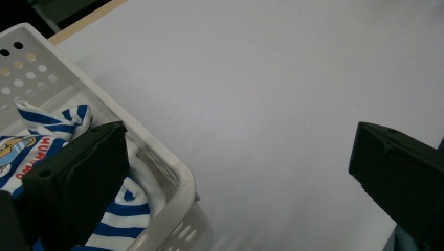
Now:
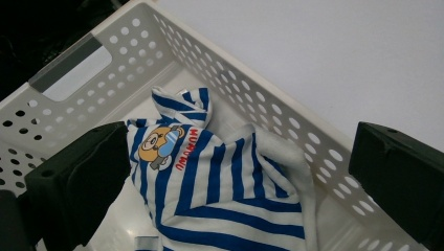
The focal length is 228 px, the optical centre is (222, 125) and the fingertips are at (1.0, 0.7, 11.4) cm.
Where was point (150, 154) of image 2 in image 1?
out of view
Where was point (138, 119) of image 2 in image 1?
[2, 136]
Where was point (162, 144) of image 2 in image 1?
[6, 154]
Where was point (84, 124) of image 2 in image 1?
out of view
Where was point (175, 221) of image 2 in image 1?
out of view
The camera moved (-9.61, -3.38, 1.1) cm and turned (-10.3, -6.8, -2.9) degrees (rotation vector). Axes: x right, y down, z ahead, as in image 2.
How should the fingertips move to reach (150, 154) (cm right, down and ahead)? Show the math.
Match in image 1: out of view, so can't triangulate
Estimated depth: about 17.7 cm
Right of the camera = (x - centre x) * depth / focal length = (150 - 222) * 17.7 / 228 = -5.6 cm
Down from the camera = (y - centre y) * depth / focal length = (154 - 125) * 17.7 / 228 = 2.3 cm
From the fingertips = (right, down, depth) - fingertips = (-5.6, 2.3, 17.7) - (1.0, 0.7, 11.4) = (-6.6, 1.6, 6.3) cm
Would the fingertips close on that exact spot? no
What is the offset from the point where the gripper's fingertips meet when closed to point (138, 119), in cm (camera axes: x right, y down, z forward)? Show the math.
Match in image 1: (2, 136)
Lens distortion: small
Corrected for the turn = (2, 136) rotated by (10.3, 6.8, 2.9) degrees = (48, 86)
Disparity in x = 48 - 138 = -90 px
Pixels from centre = 48 - 222 = -174 px
Depth = (focal length * move right - pixels from centre * move ahead) / disparity = (228 * (-9.61) - (-174) * 1.1) / (-90) = (-2191.08 - (-191.4)) / (-90) = -1999.68 / (-90) = 22.2 cm
Right of the camera = (x - centre x) * depth / focal length = (138 - 222) * 22.2 / 228 = -8.2 cm
Down from the camera = (y - centre y) * depth / focal length = (119 - 125) * 22.2 / 228 = -0.6 cm
From the fingertips = (right, down, depth) - fingertips = (-8.2, -0.6, 22.2) - (1.0, 0.7, 11.4) = (-9.2, -1.3, 10.8) cm
Would the fingertips close on that exact spot? no
